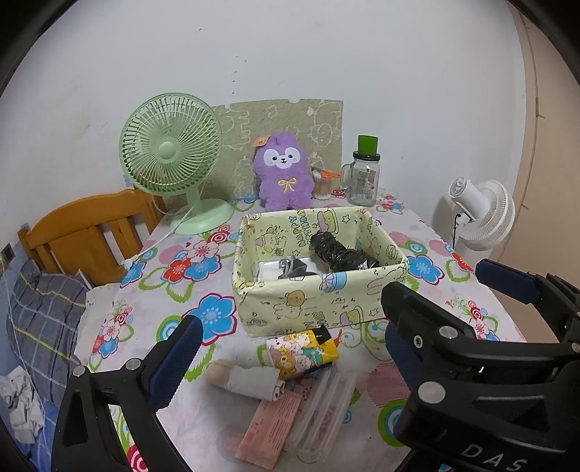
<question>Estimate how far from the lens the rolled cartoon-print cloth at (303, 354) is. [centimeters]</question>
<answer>Around 22.5 cm.</answer>
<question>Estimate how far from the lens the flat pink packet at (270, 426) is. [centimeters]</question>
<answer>Around 17.3 cm.</answer>
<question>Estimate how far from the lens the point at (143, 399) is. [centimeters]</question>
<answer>Around 4.8 cm.</answer>
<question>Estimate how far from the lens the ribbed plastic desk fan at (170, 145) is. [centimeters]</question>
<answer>Around 32.8 cm.</answer>
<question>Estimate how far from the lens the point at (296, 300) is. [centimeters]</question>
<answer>Around 22.4 cm.</answer>
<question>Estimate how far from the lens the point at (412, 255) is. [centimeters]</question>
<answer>Around 39.6 cm.</answer>
